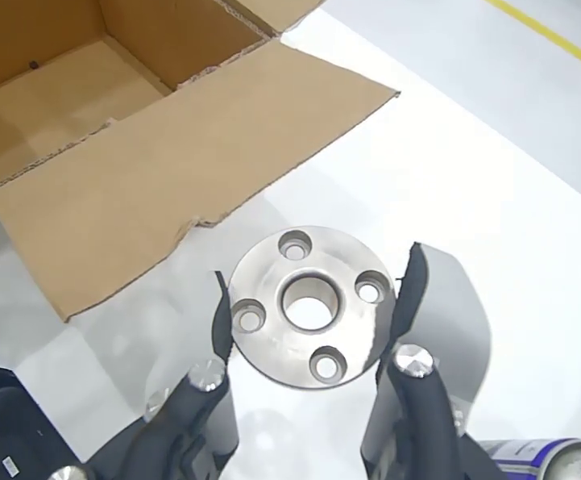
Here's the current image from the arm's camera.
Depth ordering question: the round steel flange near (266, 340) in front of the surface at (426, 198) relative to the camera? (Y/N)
Y
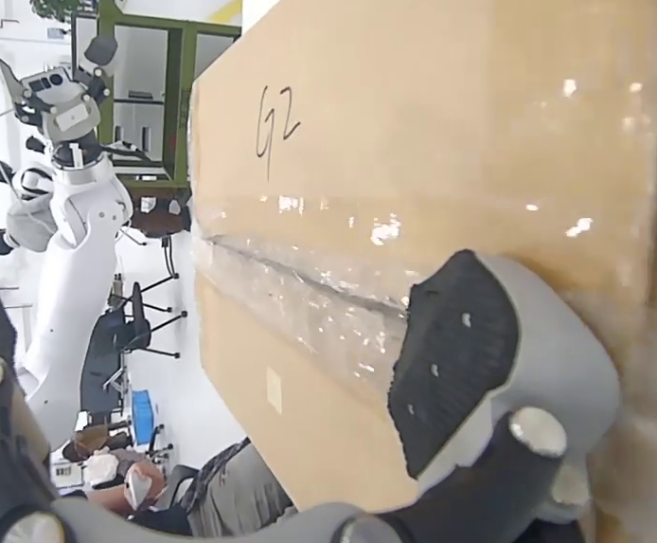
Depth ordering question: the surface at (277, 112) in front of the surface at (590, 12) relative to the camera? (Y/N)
N
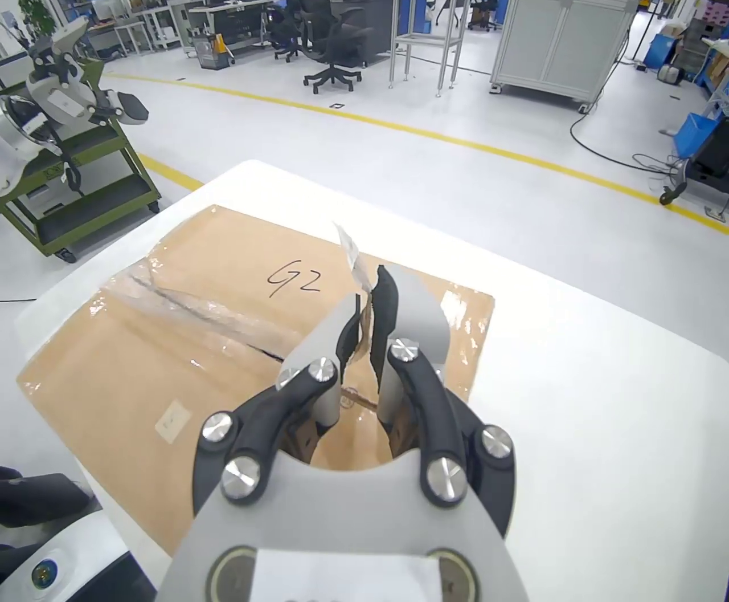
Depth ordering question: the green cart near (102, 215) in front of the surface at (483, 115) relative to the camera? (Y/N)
Y
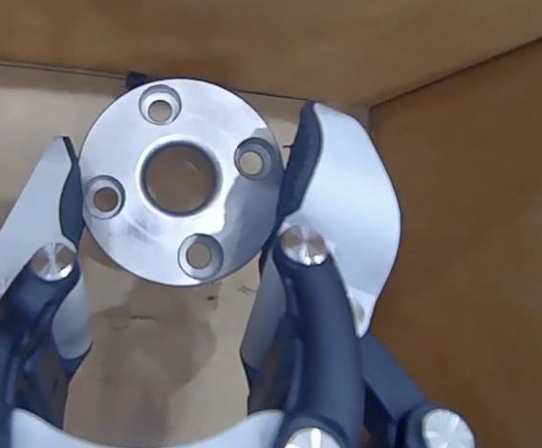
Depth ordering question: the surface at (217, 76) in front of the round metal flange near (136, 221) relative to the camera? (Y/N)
N
